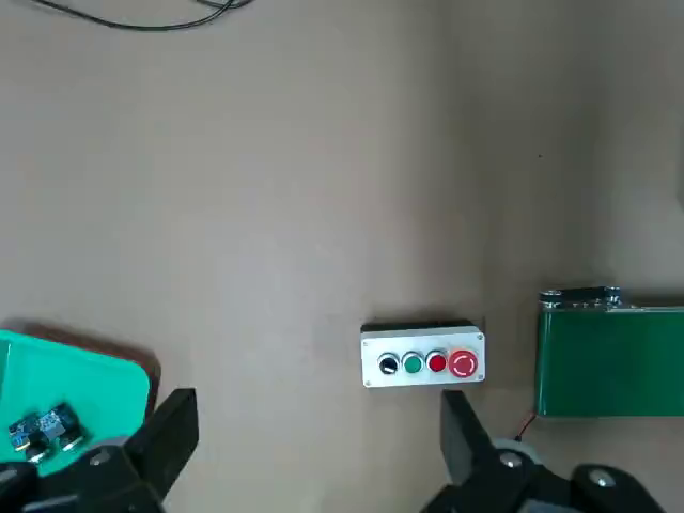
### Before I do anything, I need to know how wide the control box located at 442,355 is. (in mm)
Roughly 77 mm

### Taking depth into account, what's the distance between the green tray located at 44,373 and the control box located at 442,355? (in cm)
Roughly 62.9 cm

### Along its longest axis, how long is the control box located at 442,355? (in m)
Roughly 0.169 m

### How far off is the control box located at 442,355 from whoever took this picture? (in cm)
Roughly 56.1 cm

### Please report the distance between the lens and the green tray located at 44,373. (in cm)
Roughly 66.4 cm

